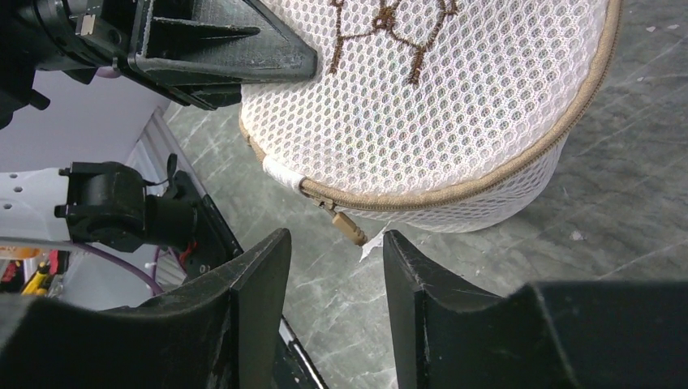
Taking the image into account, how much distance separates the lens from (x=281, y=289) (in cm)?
13.0

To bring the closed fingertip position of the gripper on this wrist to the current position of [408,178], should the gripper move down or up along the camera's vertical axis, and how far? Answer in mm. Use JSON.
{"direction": "up", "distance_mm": 24}

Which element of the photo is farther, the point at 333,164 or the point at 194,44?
the point at 194,44

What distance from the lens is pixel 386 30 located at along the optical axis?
14.5cm

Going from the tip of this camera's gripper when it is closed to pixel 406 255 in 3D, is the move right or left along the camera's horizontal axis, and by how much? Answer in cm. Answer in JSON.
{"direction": "right", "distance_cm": 2.3}

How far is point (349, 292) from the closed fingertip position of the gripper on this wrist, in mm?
180

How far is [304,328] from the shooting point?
0.34 metres

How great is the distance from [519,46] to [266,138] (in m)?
0.10

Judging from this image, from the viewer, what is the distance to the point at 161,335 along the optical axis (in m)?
0.05

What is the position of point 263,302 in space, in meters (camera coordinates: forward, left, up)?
(0.103, 0.025, -0.032)

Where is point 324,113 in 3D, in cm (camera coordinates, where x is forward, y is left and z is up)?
(15.0, 1.1, 3.4)

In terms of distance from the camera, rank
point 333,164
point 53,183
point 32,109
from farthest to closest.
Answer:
1. point 32,109
2. point 53,183
3. point 333,164

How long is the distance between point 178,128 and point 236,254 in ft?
0.95

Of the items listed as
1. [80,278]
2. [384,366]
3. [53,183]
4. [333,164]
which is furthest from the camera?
[80,278]

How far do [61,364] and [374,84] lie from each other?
0.13m

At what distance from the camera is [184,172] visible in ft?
1.74

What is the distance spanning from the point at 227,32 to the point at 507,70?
0.12 metres

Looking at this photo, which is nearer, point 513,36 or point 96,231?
point 513,36

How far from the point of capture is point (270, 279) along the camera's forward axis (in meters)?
0.11

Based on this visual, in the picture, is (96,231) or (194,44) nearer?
(194,44)

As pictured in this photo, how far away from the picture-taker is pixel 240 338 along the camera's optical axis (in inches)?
3.24

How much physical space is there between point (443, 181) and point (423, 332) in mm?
68

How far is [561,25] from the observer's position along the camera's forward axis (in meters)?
0.12

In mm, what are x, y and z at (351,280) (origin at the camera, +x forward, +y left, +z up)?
(316, -1, -79)

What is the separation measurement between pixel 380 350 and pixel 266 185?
0.23 metres

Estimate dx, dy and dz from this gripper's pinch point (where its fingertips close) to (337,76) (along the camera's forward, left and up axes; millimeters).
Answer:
(2, 0, 69)

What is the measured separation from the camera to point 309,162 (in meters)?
0.14
